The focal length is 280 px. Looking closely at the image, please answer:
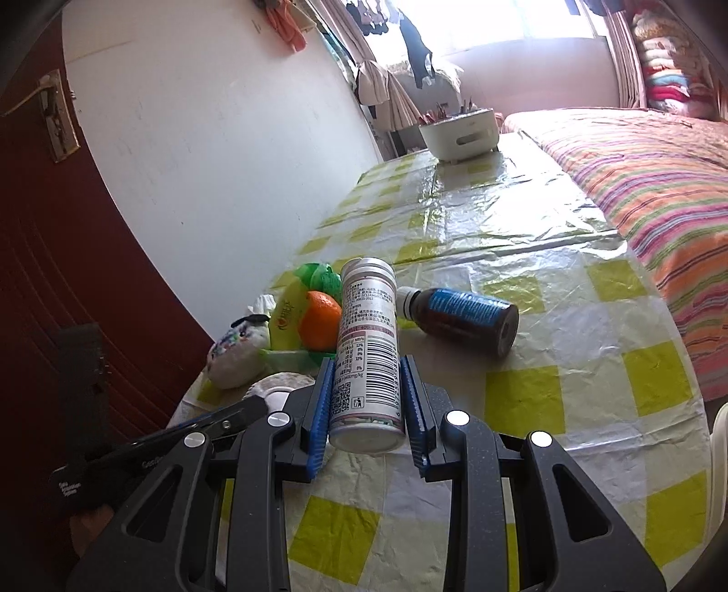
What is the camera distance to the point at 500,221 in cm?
34.3

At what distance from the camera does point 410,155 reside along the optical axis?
910mm

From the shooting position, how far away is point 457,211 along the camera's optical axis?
416 mm

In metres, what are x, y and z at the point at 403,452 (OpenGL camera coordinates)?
(0.025, -0.103, -0.167)

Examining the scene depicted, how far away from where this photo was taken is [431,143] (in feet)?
2.09

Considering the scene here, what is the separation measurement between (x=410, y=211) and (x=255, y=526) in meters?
0.51

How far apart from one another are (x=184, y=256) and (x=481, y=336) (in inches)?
23.65

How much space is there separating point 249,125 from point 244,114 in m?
0.04

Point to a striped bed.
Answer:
[660,191]

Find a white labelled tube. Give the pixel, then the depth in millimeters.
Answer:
[367,351], 115 millimeters

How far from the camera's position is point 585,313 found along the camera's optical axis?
18.0 centimetres

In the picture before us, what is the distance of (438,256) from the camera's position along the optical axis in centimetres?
33.7

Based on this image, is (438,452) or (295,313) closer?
(438,452)

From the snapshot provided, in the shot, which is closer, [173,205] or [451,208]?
[451,208]

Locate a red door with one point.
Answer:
(68, 273)

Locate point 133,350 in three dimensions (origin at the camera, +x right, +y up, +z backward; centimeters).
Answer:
(-33.0, -7.3, -29.0)

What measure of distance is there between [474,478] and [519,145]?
2.663 ft

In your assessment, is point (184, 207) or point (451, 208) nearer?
point (451, 208)

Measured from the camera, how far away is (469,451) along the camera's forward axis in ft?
0.21

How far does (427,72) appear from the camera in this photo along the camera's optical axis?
1.37 m
